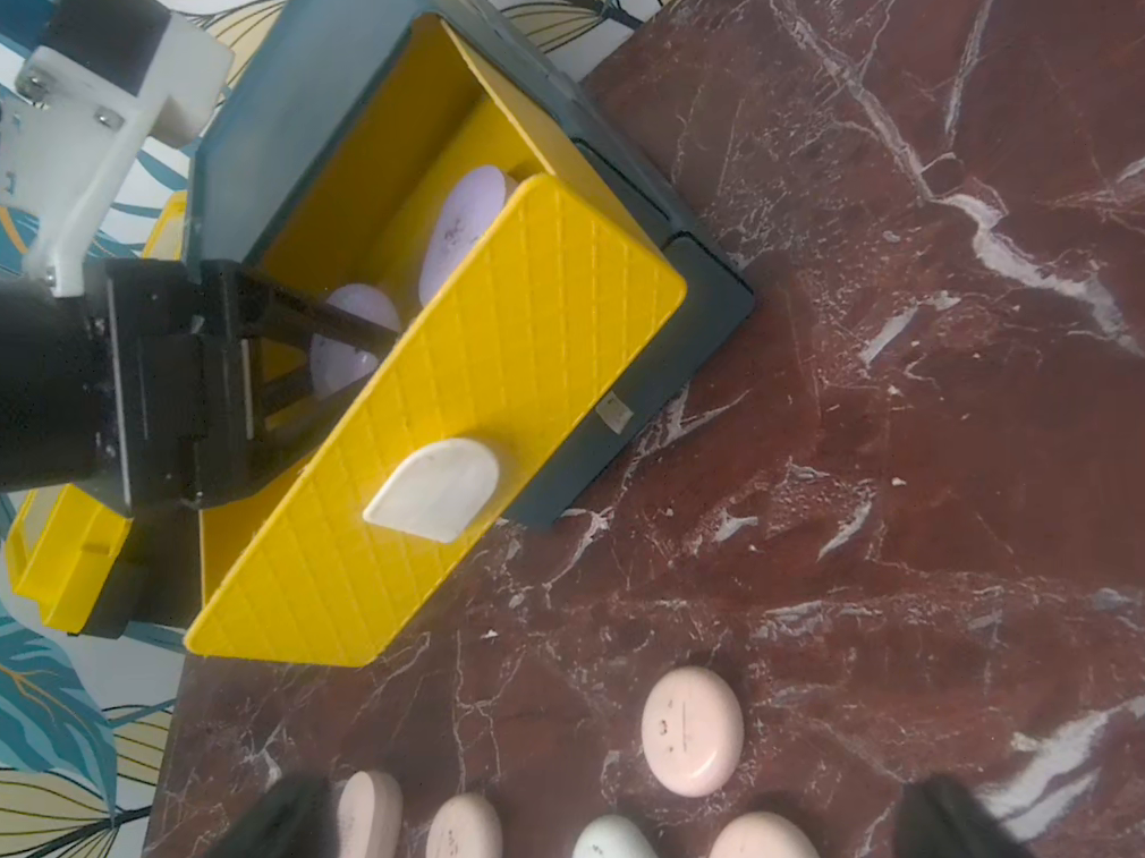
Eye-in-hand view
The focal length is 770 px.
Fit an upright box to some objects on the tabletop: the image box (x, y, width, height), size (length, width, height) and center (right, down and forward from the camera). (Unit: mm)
white oval soap: [642, 666, 102, 131], [45, 43, 21], [58, 123, 347] mm

